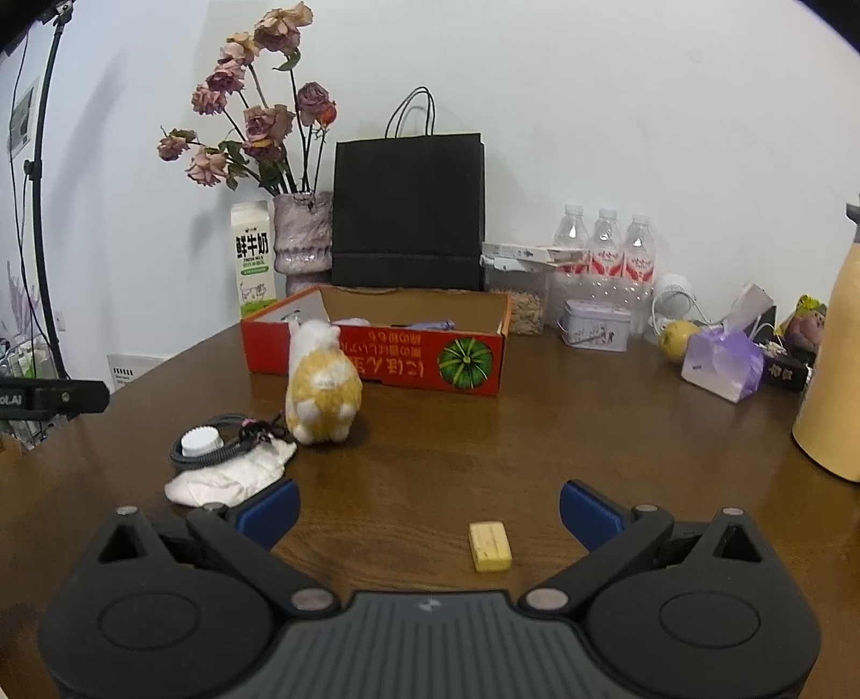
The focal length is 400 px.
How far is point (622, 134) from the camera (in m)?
0.548
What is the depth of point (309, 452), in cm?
33.1
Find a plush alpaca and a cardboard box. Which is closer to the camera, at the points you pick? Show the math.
Plush alpaca: pixel (323, 391), depth ≈ 27.8 cm
Cardboard box: pixel (461, 360), depth ≈ 42.2 cm
Depths: 27.8 < 42.2
Answer: plush alpaca
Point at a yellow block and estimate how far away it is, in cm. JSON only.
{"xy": [491, 551], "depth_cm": 21.9}
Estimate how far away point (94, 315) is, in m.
0.985
